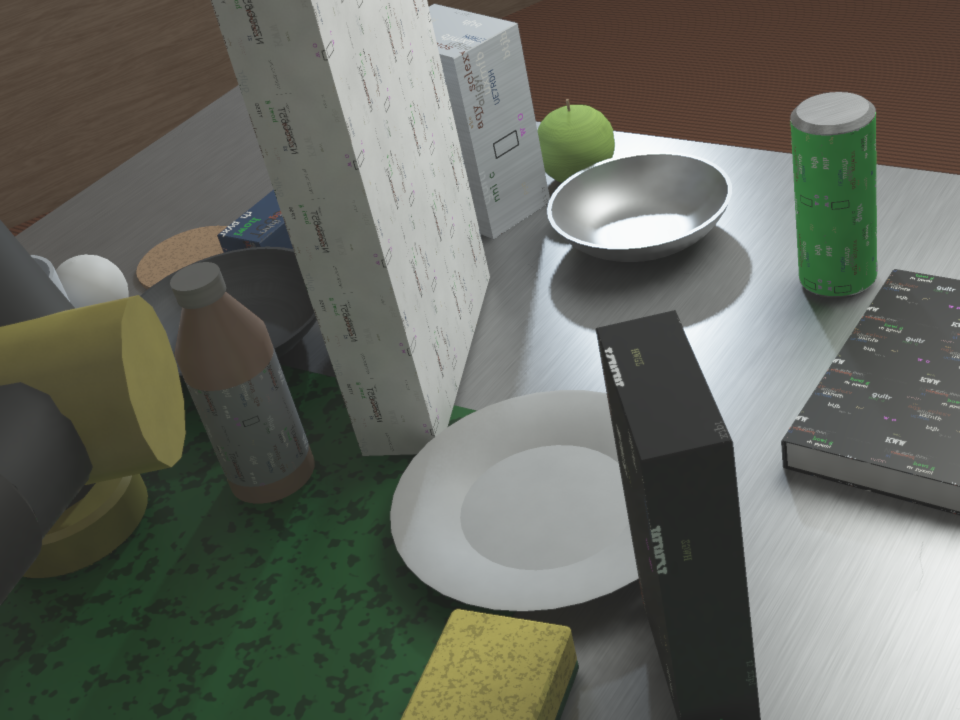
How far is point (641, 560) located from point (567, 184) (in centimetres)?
44.8

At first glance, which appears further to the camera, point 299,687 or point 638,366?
point 299,687

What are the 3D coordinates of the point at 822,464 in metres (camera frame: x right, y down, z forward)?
(0.199, 0.061, 0.733)

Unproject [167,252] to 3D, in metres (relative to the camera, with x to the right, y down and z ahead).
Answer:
(-0.274, -0.094, 1.105)

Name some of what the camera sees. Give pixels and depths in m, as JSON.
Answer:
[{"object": "plate", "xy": [519, 505], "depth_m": 0.760}, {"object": "box", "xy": [682, 516], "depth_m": 0.522}]

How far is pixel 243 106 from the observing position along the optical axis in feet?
4.393

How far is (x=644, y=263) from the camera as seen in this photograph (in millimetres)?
953

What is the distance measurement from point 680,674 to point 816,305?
14.57 inches

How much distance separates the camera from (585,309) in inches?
36.23

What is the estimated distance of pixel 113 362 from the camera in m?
0.527

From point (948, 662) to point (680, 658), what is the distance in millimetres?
148

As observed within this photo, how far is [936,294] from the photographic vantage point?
818mm

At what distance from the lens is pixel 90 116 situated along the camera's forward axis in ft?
10.614

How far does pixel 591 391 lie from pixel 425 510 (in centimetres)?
13.7

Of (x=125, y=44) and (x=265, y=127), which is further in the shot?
(x=125, y=44)

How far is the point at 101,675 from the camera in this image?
0.721 meters

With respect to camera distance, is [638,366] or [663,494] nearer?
[663,494]

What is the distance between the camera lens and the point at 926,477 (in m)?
0.692
